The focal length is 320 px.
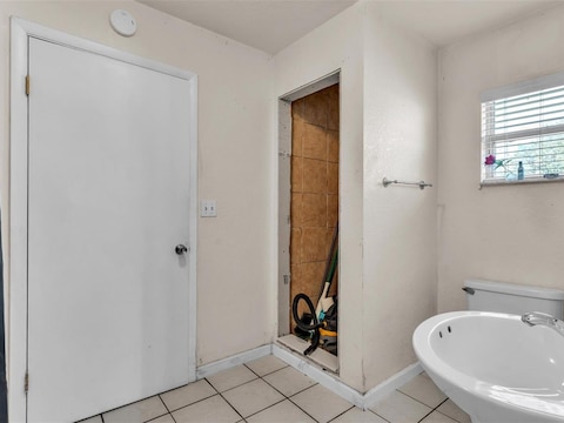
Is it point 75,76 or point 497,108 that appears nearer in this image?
point 75,76

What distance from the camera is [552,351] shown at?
43.1 inches

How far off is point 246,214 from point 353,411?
141 cm

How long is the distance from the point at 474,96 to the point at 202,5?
6.05 ft

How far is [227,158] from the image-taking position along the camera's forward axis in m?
2.23

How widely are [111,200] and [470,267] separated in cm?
230

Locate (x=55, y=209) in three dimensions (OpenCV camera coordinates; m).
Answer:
(-1.14, -0.01, 1.64)

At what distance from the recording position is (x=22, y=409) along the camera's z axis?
61.5 inches

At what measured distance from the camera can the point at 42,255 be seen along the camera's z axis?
1.61 metres

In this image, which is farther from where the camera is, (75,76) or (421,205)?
(421,205)

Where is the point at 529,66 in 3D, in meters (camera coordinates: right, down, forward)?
(1.51, -0.88, 1.87)

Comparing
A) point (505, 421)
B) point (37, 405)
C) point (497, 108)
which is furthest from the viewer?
point (497, 108)

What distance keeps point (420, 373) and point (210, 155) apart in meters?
2.05

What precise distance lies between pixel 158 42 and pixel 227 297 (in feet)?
5.57

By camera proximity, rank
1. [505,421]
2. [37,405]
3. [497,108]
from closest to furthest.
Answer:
[505,421], [37,405], [497,108]

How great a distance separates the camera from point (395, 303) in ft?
6.57

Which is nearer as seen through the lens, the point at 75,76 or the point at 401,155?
the point at 75,76

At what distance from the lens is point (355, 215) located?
1.87m

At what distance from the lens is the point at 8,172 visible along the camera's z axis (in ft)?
5.02

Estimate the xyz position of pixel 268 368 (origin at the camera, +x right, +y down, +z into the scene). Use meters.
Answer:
(-0.09, 1.10, 2.24)

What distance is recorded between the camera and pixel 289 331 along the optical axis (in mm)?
2550

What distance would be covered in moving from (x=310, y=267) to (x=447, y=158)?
1359 mm

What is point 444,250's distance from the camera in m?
2.27
